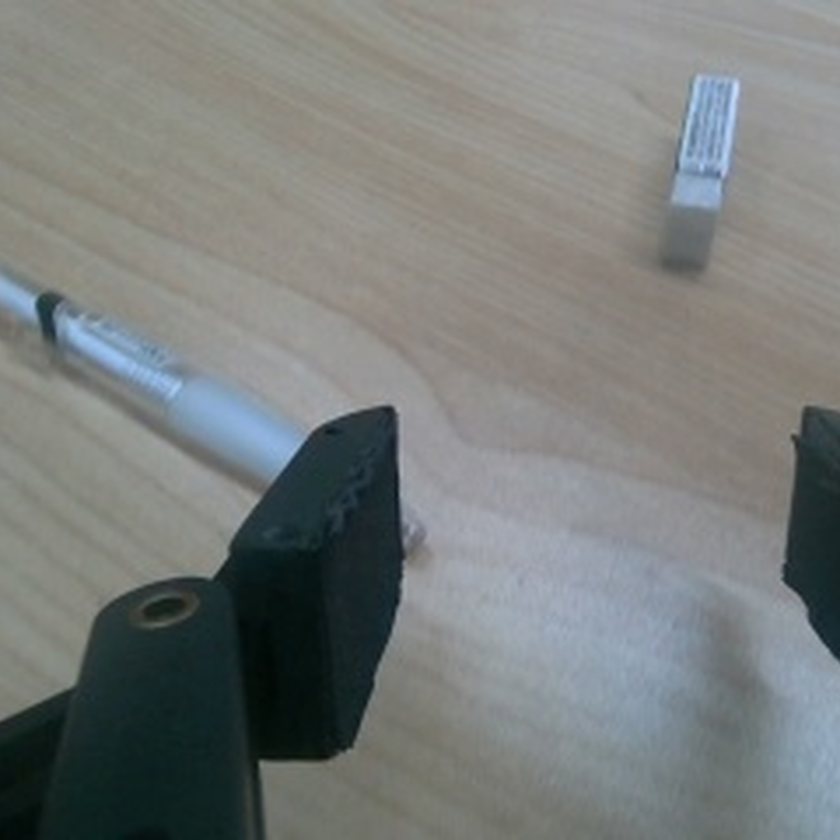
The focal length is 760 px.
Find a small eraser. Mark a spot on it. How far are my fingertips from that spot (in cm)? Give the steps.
Where the fingertips would meet: pixel (590, 463), depth ≈ 11.2 cm
Small eraser: pixel (705, 155), depth ≈ 16.1 cm
Ahead = object depth - fingertip depth = 16.1 - 11.2 = 4.9 cm
Right of the fingertips ≈ 2.8 cm
Down from the fingertips ≈ -6.2 cm
Distance = sqrt(ahead^2 + right^2 + down^2) = sqrt(4.9^2 + 2.8^2 + (-6.2)^2) = 8.4 cm
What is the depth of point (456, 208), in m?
0.180
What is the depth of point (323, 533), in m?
0.069
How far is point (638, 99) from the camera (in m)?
0.199
